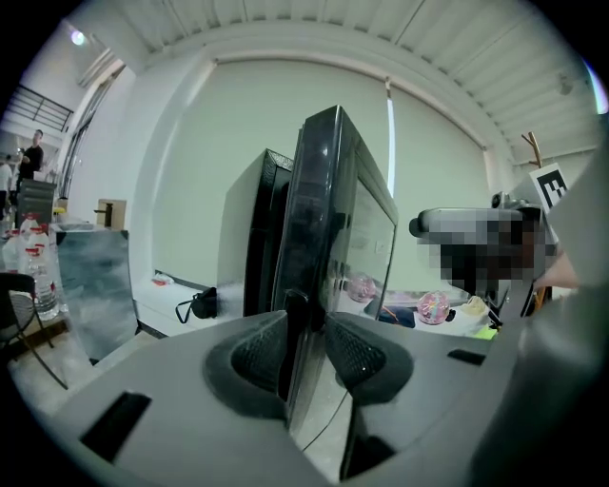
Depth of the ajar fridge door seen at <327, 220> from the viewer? 0.099 m
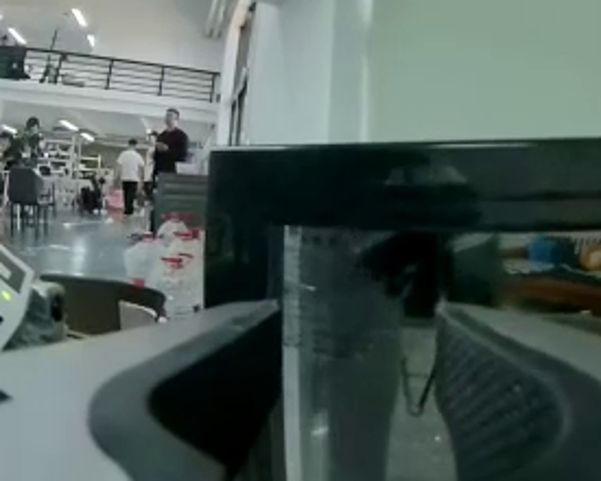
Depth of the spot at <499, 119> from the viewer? 0.809 m
